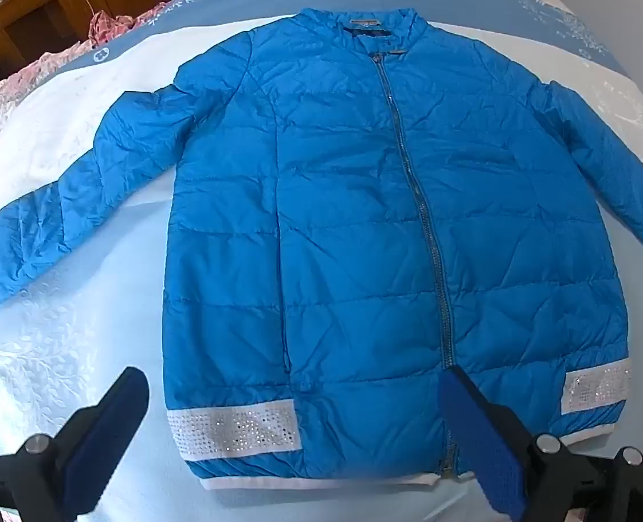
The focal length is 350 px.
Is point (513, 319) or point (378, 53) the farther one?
point (378, 53)

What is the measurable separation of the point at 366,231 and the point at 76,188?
34.1 centimetres

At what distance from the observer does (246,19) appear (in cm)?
47.9

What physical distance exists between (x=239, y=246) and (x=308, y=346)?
104 millimetres

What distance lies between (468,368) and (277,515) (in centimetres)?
19.4

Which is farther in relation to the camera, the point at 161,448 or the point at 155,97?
the point at 155,97

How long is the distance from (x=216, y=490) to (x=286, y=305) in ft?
0.550

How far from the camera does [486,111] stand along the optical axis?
368 millimetres

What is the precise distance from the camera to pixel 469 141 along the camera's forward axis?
0.345m

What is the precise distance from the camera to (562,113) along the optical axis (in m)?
0.336

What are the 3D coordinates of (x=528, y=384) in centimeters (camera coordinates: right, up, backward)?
(17.6, -10.0, -24.6)

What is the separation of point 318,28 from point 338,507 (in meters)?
0.546

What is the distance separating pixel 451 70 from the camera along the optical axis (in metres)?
0.399

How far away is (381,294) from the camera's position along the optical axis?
11.01 inches

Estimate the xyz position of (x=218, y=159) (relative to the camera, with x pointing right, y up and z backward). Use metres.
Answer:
(-0.102, 0.103, -0.334)

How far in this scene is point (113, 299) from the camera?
302 millimetres

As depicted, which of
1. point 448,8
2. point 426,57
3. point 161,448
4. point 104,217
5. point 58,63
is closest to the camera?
point 161,448

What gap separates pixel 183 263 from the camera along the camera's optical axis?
286mm

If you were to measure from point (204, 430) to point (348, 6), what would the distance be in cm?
64.4

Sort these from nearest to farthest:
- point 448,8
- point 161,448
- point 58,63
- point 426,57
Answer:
point 161,448 < point 426,57 < point 448,8 < point 58,63

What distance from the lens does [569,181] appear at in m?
0.325

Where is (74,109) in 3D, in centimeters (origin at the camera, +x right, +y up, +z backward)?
(-38.3, 24.9, -41.9)

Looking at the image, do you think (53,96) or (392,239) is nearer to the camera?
(392,239)
